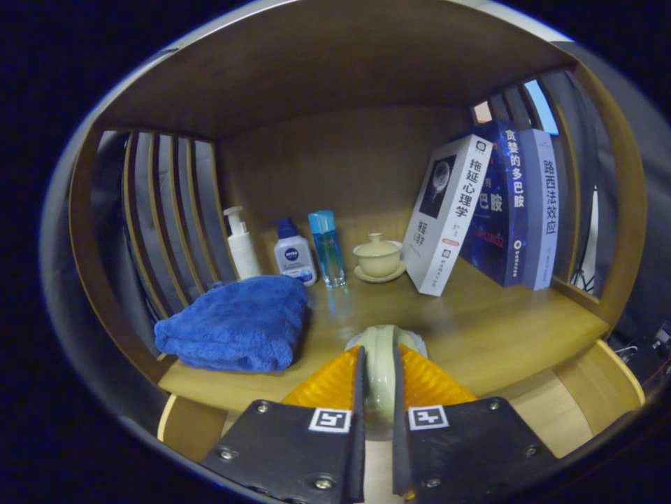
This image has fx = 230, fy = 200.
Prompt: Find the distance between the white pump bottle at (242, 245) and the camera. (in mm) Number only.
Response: 378

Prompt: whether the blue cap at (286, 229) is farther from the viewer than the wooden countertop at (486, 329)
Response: Yes.

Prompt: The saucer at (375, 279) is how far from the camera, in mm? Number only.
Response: 345

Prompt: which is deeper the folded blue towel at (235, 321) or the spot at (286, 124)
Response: spot at (286, 124)

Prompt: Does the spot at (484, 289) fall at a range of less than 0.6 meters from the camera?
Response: Yes.

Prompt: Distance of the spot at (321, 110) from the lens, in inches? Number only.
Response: 14.2

